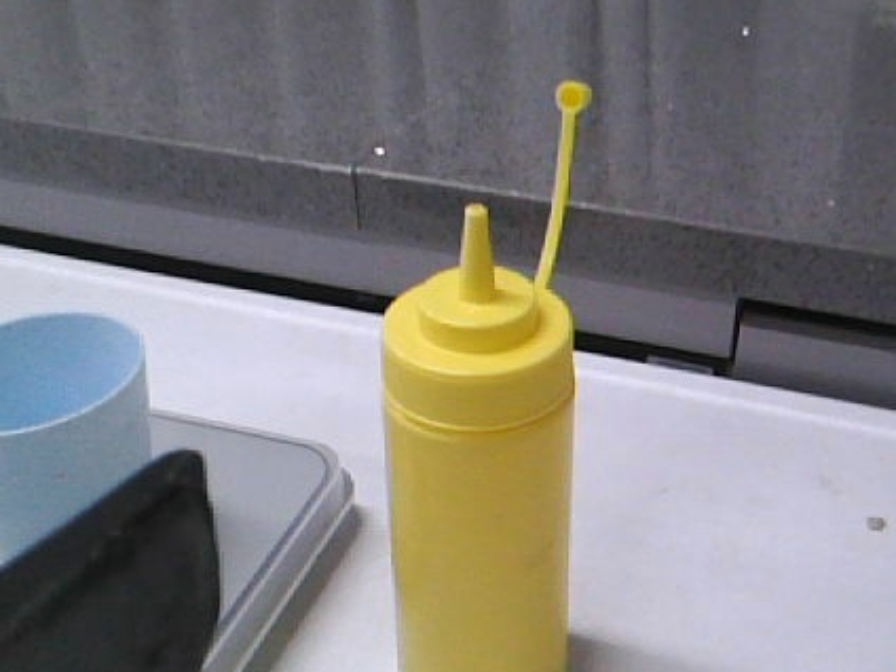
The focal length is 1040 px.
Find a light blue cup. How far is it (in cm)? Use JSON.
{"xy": [32, 406], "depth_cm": 39.4}
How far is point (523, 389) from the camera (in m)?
0.311
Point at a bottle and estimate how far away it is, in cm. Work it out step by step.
Position in the image: (478, 339)
Endpoints: (386, 411), (572, 419)
Size in pixels = √((572 - 386)² + (419 - 411)²) = 186 px
Real size ≈ 5.9 cm
Distance = focal length · real size / size in pixels = 1040 · 5.9 / 186 = 33.0 cm
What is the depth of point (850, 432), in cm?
54.8
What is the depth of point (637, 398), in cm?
56.9
